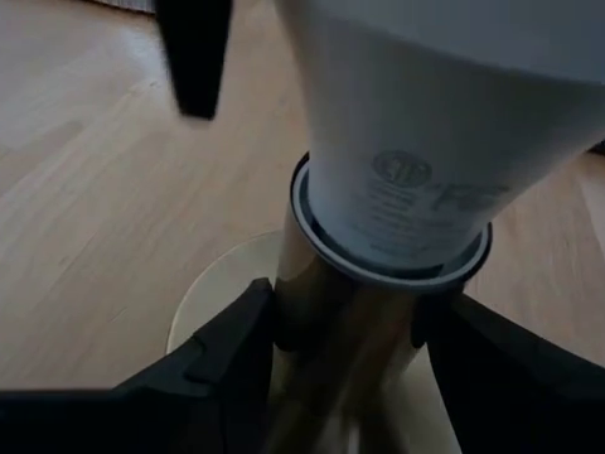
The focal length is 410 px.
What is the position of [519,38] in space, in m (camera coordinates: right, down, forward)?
(0.021, -0.019, 0.039)

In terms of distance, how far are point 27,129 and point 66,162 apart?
0.030m

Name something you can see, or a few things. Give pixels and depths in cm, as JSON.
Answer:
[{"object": "brass socket stem", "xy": [339, 341], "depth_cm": 8.8}]

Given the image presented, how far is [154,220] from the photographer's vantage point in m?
0.163

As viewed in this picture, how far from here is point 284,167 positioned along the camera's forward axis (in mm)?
196

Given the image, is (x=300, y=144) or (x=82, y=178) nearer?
(x=82, y=178)

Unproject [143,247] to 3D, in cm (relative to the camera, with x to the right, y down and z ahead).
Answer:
(-5.9, 0.8, 15.3)

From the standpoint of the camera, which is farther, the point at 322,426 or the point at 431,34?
the point at 322,426

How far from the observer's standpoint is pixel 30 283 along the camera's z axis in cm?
13.8

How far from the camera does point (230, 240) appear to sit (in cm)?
16.2

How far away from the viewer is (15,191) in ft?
0.532

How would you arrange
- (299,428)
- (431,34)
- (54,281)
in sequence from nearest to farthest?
1. (431,34)
2. (299,428)
3. (54,281)

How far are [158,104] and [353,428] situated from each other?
0.180 m

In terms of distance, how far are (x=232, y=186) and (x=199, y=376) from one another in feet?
0.423

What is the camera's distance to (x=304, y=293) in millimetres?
84

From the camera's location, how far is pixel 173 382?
5.9 cm

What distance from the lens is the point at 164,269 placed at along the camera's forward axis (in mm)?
148

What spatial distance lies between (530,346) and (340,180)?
0.144 ft
